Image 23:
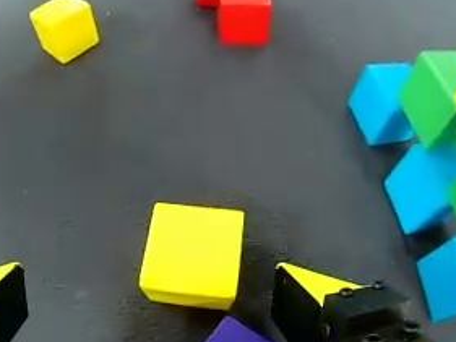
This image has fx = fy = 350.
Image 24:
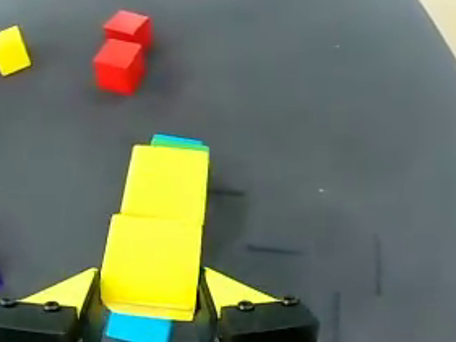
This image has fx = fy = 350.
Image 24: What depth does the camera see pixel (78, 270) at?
18.5 cm
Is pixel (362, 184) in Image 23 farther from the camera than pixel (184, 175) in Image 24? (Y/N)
Y
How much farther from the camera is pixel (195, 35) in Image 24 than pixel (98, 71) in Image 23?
12.3 cm
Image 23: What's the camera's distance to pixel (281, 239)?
14.1 cm
